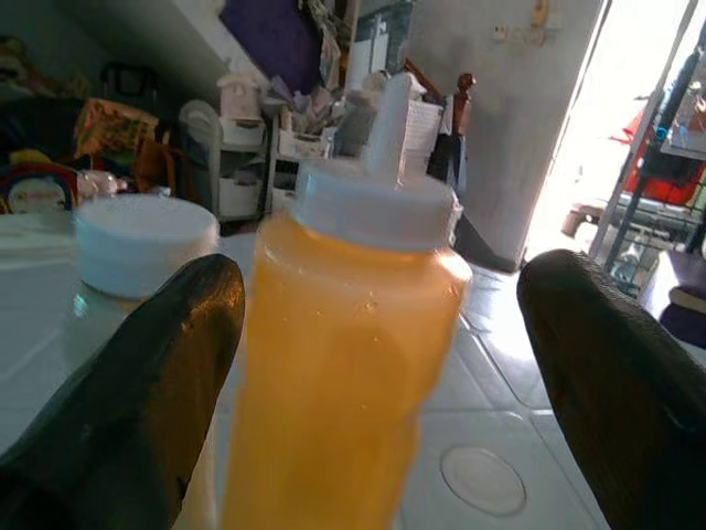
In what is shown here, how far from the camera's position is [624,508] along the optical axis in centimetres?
6.7

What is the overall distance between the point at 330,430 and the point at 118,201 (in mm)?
89

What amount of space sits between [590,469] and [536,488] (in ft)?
0.689

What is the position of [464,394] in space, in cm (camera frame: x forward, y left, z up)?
(32.4, -8.3, -9.7)

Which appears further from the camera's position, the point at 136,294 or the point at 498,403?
the point at 498,403

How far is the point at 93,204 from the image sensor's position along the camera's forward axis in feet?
0.409

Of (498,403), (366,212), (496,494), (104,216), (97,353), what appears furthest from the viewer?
(498,403)

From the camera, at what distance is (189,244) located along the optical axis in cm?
11.4

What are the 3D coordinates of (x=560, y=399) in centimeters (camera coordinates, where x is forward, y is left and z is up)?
(8.2, -3.9, -2.5)

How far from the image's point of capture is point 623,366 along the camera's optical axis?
6.6 centimetres

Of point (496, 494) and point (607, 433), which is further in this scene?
point (496, 494)

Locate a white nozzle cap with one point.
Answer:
[375,194]

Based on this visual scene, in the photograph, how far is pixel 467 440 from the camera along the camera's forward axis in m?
0.278

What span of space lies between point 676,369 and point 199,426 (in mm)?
73

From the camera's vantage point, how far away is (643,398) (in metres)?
0.062

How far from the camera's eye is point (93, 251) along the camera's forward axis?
0.114 m

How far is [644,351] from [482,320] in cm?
40.0

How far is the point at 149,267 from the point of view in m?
0.113
